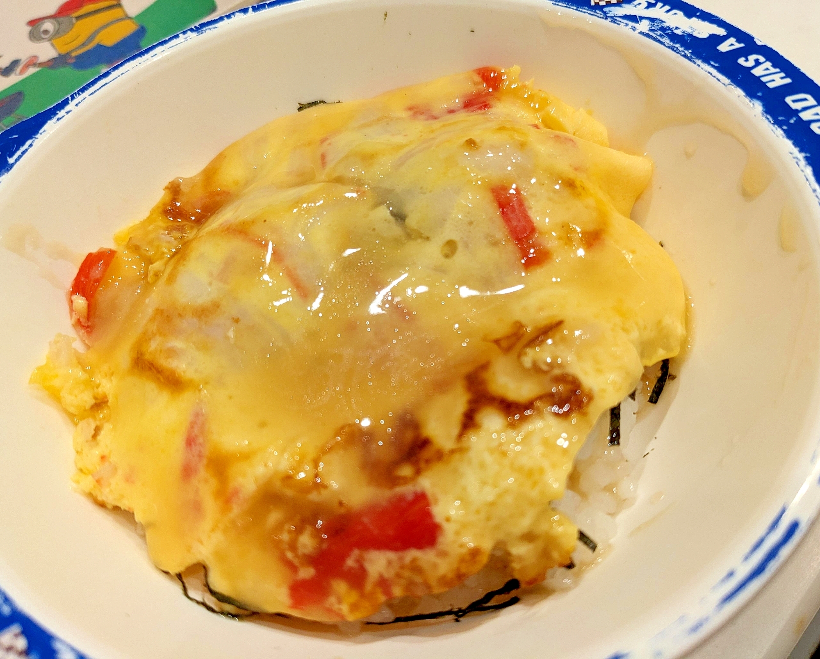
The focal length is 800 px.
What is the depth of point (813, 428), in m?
0.12
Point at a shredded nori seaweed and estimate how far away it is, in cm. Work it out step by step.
Position in the image: (467, 608)
Opposite edges: (365, 623), (520, 586)
Size in pixels = √((520 - 365)² + (623 - 586)²) = 159 px
Actual size ≈ 2.8 cm
Depth = focal length · actual size / size in pixels = 800 · 2.8 / 159 = 14.1 cm
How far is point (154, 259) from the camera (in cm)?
17.8
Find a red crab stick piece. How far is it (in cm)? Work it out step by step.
Position in the image: (364, 536)
Opposite edges: (290, 593), (428, 501)
Size in pixels = √((428 - 290)² + (593 - 501)²) = 166 px
Actual size ≈ 2.8 cm
Depth = focal length · actual size / size in pixels = 800 · 2.8 / 166 = 13.5 cm
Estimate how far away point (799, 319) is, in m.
0.14
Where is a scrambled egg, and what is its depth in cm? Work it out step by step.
Position in the image: (366, 343)
Opposite edges: (86, 490), (647, 180)
Size in pixels = √((647 - 86)² + (490 - 180)²) = 641 px
Actual size ≈ 11.8 cm
Depth = focal length · actual size / size in pixels = 800 · 11.8 / 641 = 14.7 cm
